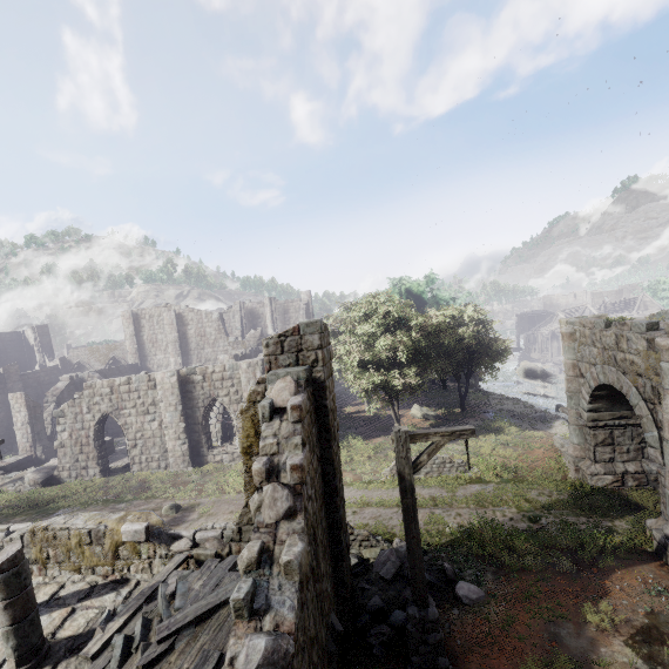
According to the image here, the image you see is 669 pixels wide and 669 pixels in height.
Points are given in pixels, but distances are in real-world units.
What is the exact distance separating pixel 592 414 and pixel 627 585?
626cm

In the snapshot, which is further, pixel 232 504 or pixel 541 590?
pixel 232 504

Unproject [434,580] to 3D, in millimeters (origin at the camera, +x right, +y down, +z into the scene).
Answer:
(2555, 6329, 9465)

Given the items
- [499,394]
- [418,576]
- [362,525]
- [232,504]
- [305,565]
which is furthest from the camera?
[499,394]

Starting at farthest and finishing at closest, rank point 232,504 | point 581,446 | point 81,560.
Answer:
point 232,504 → point 581,446 → point 81,560

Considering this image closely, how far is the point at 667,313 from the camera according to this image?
12.7 metres

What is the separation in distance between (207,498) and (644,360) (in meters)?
17.1

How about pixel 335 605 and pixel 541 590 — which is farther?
pixel 541 590

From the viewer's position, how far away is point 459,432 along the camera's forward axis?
709 centimetres

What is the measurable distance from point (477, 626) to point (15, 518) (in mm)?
20911

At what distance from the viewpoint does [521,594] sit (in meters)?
8.88

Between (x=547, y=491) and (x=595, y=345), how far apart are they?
547cm

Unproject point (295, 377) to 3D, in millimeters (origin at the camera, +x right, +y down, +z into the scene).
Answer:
(-792, 870, 7369)

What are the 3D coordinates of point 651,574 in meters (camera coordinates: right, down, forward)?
(7.61, 5.80, 9.09)

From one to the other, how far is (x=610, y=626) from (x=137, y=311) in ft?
147

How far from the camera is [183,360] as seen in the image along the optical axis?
137 ft

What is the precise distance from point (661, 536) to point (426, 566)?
230 inches

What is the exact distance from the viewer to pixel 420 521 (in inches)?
491

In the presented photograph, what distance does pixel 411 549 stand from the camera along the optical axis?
7.18 m

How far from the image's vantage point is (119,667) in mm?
5886

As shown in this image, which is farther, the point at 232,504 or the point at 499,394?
the point at 499,394

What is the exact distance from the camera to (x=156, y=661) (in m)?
5.80

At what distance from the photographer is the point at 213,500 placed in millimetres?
16494
